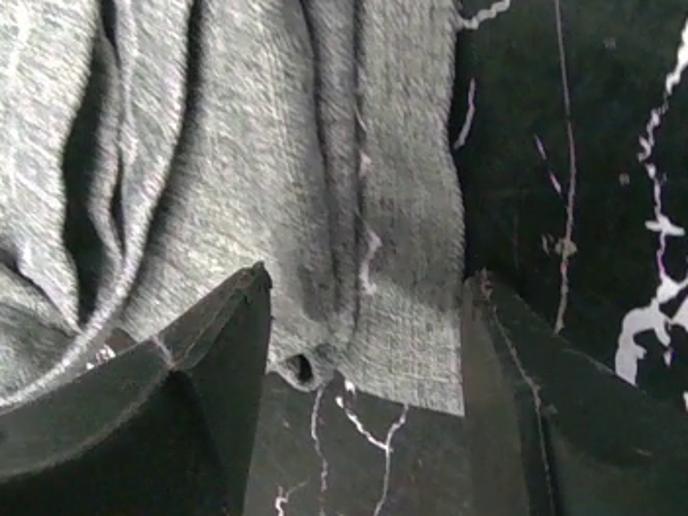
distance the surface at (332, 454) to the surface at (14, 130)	10 cm
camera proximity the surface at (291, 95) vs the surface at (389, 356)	The surface at (291, 95)
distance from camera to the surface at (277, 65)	14 cm
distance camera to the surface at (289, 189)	15 cm
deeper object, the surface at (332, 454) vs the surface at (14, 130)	The surface at (332, 454)
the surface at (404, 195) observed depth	15 cm
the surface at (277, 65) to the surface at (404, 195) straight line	3 cm
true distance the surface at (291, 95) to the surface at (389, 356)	6 cm
